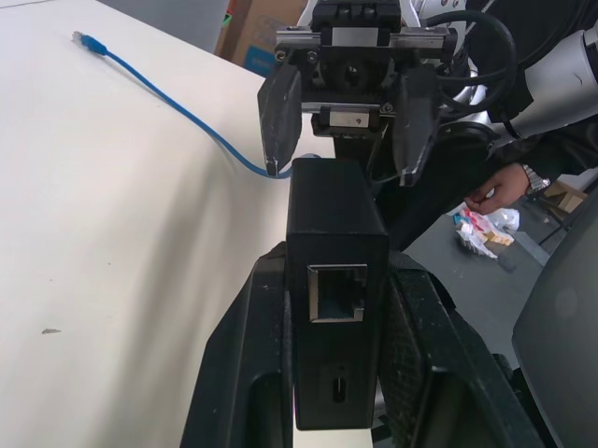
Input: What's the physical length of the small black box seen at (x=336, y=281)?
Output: 71 mm
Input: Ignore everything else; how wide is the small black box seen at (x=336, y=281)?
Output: 19 mm
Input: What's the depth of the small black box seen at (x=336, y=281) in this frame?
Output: 74 mm
